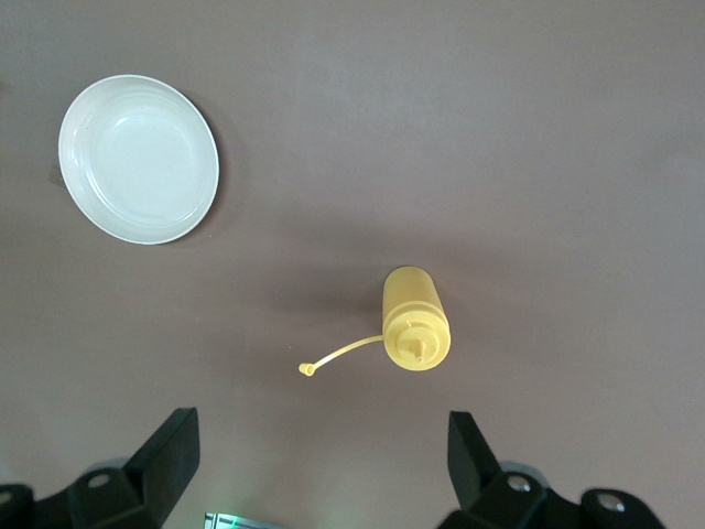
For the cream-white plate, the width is twenty centimetres.
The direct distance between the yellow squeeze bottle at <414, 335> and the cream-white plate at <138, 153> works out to forty-one centimetres.
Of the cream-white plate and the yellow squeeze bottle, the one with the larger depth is the cream-white plate.
